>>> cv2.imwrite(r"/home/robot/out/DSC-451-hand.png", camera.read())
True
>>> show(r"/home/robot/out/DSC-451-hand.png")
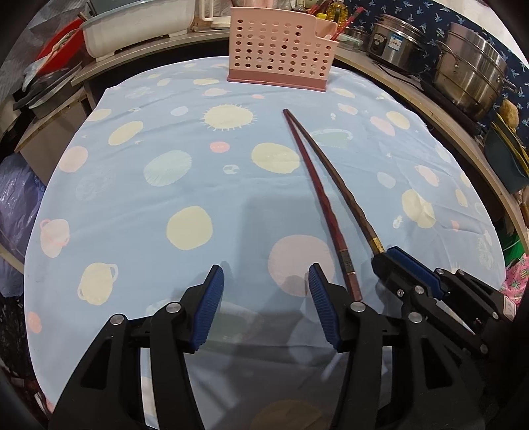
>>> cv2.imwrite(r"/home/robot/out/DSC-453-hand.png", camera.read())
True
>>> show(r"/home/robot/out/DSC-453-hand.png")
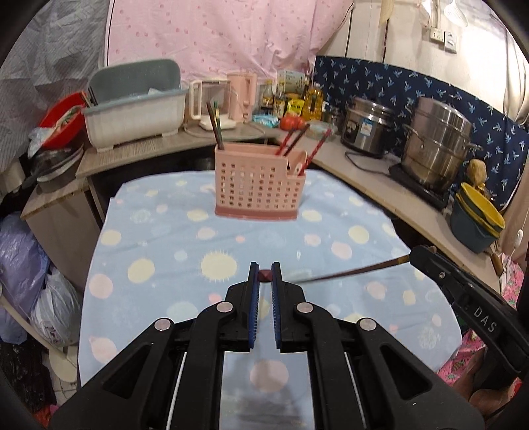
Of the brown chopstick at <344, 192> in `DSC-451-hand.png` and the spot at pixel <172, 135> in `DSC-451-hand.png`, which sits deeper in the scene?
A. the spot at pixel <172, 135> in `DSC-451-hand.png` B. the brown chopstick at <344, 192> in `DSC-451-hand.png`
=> A
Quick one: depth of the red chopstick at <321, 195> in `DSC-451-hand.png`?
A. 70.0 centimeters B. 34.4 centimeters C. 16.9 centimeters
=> C
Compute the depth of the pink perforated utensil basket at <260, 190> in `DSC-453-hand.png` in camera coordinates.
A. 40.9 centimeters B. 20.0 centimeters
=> A
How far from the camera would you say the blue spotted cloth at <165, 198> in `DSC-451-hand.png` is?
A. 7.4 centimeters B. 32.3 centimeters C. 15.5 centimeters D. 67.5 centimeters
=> C
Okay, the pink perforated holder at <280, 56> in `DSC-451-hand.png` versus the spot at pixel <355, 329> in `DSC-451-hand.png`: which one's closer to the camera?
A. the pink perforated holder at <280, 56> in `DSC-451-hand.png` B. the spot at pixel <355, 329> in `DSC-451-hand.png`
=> B
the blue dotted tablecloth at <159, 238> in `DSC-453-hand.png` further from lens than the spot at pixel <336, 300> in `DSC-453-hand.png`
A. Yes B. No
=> A
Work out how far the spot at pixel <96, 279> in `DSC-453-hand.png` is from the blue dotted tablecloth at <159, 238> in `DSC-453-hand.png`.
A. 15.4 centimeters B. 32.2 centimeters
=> A
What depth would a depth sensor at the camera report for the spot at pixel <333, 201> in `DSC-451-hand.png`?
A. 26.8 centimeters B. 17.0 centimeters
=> B
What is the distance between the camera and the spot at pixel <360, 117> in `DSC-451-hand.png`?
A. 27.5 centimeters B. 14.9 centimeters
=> A
